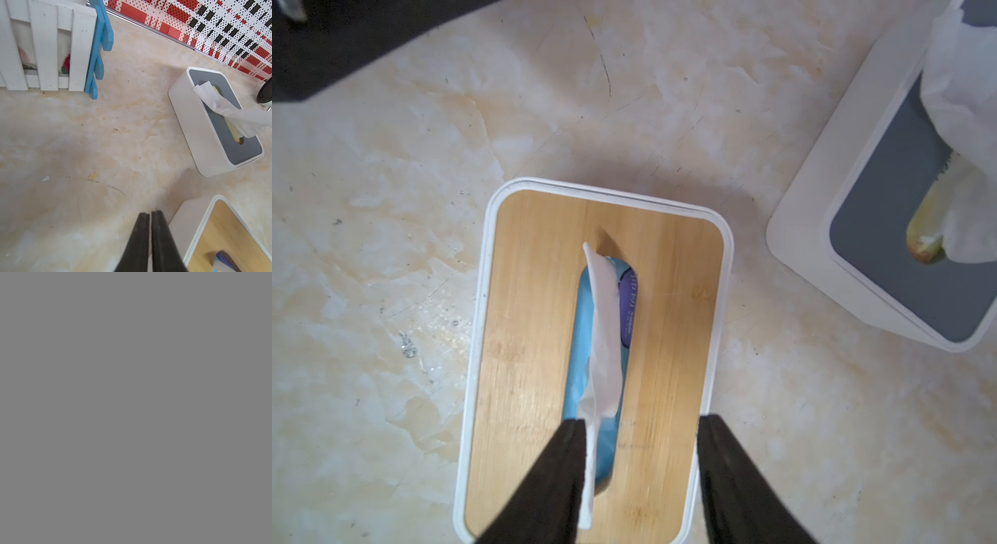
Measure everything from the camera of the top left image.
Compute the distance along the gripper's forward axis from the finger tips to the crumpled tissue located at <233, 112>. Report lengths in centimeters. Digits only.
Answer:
15.5
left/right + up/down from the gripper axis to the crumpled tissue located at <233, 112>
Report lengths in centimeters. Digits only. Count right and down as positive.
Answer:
12.5, -1.2
